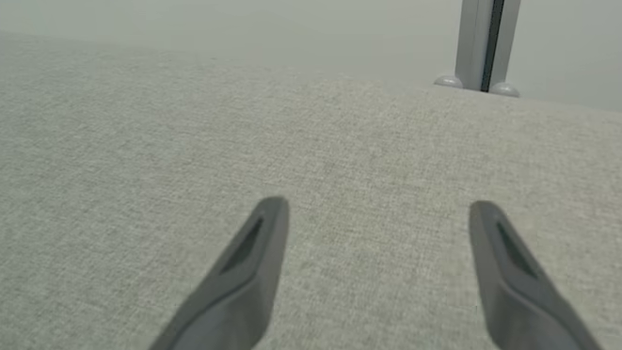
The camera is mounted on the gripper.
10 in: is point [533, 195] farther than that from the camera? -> Nope.
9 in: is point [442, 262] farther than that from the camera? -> Nope.
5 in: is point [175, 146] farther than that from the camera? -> Yep.
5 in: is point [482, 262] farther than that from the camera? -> Nope.
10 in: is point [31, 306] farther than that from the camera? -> Nope.
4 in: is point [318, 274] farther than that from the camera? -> Yep.
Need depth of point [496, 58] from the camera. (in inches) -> 20.9
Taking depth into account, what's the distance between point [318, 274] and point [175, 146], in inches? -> 4.5
